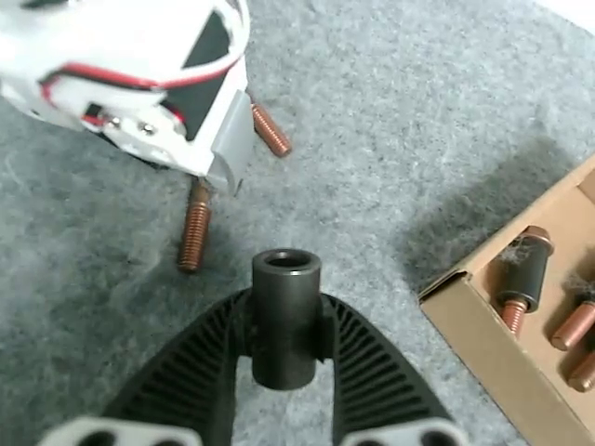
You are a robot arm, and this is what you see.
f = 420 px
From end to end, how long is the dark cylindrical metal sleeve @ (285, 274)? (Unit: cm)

3.9

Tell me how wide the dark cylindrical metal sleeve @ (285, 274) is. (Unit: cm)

1.8

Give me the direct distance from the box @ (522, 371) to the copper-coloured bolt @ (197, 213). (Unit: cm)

14.3

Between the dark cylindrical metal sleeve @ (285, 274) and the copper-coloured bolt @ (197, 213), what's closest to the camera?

dark cylindrical metal sleeve

